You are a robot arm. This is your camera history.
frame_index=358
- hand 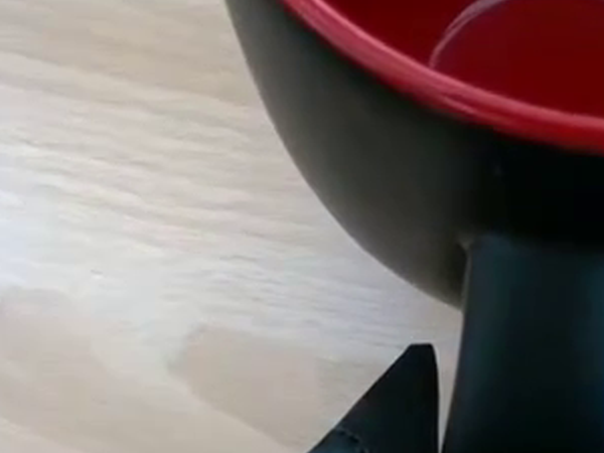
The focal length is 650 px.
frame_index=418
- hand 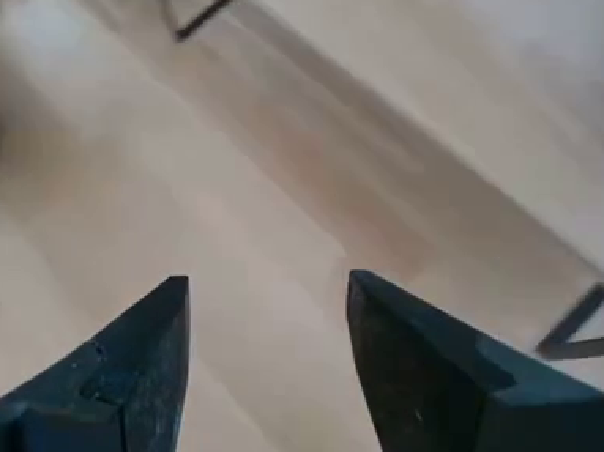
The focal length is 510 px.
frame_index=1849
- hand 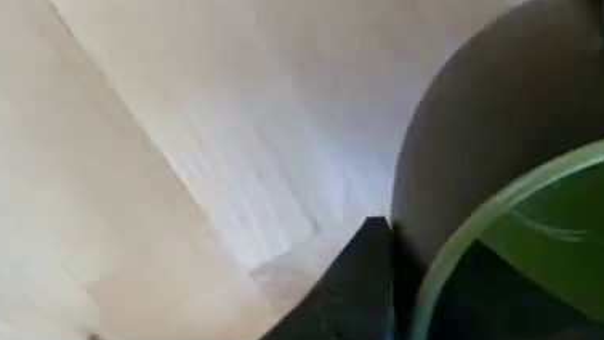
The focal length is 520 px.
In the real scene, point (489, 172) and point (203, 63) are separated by 10.3 centimetres, point to point.
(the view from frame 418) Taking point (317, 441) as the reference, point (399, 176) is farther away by 5.9 centimetres.
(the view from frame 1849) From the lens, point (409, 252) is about 8.5 centimetres away.
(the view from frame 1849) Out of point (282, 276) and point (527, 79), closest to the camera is point (527, 79).
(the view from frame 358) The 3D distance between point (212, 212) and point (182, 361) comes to 7.4 centimetres.
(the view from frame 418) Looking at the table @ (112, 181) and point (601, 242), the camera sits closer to point (601, 242).
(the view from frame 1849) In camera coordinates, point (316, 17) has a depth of 15.3 centimetres.
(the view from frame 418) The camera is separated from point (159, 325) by 7.7 centimetres.
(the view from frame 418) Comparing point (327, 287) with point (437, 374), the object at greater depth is point (327, 287).
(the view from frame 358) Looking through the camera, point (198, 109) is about 34.6 centimetres away.
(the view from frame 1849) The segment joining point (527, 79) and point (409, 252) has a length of 3.3 centimetres.
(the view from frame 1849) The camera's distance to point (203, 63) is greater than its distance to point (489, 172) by 8.1 centimetres.
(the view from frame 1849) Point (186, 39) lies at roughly 14.9 centimetres from the camera.
